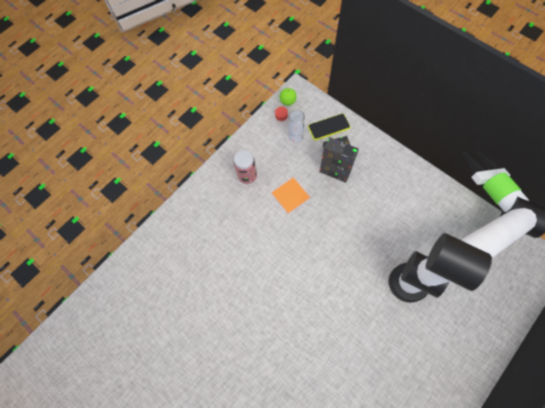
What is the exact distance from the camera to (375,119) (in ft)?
5.962

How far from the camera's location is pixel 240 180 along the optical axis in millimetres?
1294

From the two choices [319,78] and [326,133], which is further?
[319,78]

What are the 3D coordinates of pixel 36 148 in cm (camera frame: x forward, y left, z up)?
(234.9, 146.3, 34.5)

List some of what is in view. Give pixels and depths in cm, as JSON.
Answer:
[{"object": "can", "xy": [296, 126], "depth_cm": 124.9}, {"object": "box", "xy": [338, 159], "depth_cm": 117.1}, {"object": "phone", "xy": [329, 127], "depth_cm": 136.5}, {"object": "jar", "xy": [245, 167], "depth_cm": 118.7}]

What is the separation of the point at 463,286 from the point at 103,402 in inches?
39.96

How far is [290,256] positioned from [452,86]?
841mm

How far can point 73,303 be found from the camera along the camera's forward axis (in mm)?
1190

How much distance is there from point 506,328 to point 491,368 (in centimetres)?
12.5

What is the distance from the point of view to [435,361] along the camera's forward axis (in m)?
1.093

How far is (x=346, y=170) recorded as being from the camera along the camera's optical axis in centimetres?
121.3

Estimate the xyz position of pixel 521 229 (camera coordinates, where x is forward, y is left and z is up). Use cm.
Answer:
(97.5, -64.0, -6.5)

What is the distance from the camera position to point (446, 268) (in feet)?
2.576

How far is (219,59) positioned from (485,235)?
212.9 cm

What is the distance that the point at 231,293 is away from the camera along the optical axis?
1.182 meters

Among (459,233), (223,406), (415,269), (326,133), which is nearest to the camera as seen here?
(415,269)

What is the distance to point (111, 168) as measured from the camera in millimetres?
2280

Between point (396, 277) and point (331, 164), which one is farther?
point (331, 164)
